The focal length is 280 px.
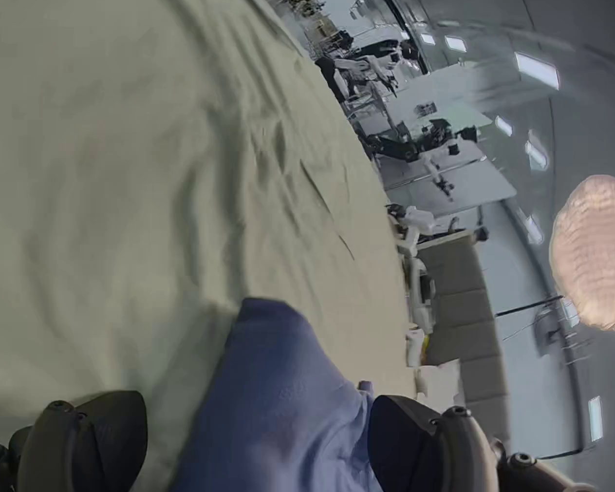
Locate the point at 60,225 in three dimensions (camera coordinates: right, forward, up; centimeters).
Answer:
(-9.1, 7.5, 1.1)

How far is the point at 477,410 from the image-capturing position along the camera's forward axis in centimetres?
77.5

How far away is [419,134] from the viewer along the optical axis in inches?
107.64

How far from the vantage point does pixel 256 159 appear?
0.219m

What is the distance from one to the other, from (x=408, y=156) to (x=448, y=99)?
3924 mm

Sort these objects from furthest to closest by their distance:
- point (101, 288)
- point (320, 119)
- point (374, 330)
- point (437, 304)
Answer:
point (437, 304) → point (320, 119) → point (374, 330) → point (101, 288)

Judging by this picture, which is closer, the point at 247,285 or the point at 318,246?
the point at 247,285

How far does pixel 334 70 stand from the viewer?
3.323 m

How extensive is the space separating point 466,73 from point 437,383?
6.513m

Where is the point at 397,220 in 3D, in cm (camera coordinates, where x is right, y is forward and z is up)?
(37.2, 111.6, 11.0)

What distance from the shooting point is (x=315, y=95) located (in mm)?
547

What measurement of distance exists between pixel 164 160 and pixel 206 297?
7.9cm

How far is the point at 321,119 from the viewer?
0.503 m

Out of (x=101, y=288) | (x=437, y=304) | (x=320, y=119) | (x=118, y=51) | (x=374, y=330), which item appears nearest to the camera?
(x=101, y=288)

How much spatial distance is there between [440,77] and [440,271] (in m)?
5.753

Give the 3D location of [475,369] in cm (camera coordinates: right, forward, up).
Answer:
(66.6, 88.0, -44.4)

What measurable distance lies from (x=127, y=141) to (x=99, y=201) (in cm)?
3.9

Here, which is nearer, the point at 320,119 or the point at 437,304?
the point at 320,119

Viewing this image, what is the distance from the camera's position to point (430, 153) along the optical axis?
8.328 ft

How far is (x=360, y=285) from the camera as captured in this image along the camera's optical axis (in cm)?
39.6

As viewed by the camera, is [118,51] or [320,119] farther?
[320,119]

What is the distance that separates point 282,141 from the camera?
281mm

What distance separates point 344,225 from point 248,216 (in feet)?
0.774
